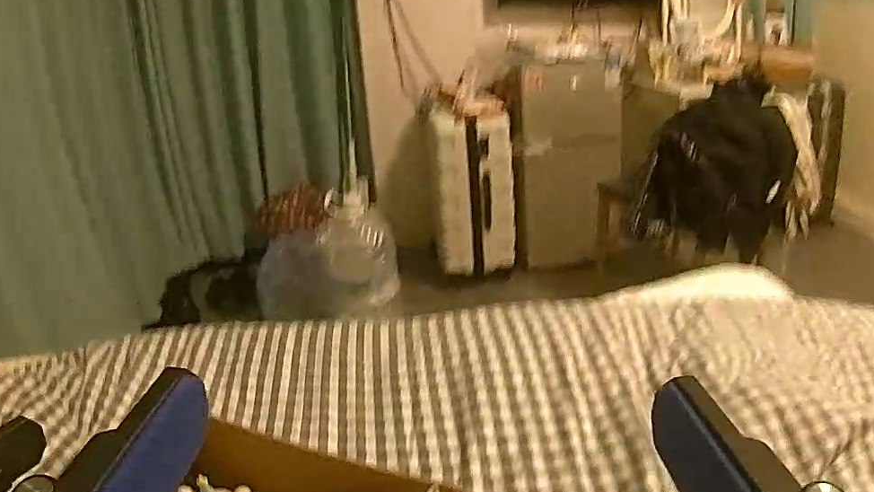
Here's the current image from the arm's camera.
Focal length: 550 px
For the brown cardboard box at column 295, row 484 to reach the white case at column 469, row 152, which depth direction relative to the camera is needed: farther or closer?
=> farther
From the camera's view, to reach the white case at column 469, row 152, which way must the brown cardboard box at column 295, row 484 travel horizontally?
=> right
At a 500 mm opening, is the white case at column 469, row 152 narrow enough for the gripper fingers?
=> Yes.
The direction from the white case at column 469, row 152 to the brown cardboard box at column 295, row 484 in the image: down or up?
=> down
